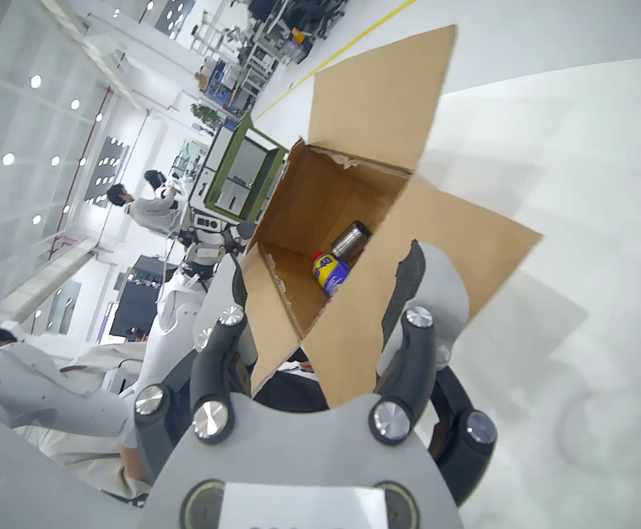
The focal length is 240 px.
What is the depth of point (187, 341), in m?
0.510
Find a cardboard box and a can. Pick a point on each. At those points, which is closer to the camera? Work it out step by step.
Cardboard box: pixel (374, 103), depth ≈ 27.2 cm
Can: pixel (330, 270), depth ≈ 43.8 cm
Depths: 27.2 < 43.8
Closer: cardboard box
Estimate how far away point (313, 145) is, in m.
0.431
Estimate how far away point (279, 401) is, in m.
0.800
